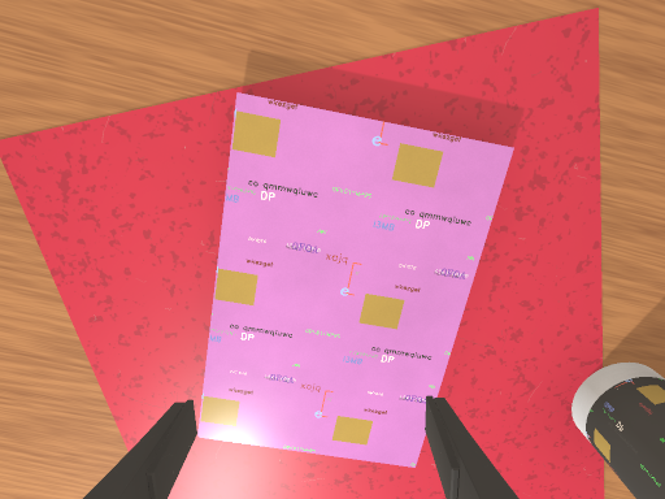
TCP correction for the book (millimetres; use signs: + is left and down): (-11, -16)
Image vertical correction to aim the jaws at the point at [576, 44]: up
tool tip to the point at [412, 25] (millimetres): 176
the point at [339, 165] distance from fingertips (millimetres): 116
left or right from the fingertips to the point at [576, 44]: right
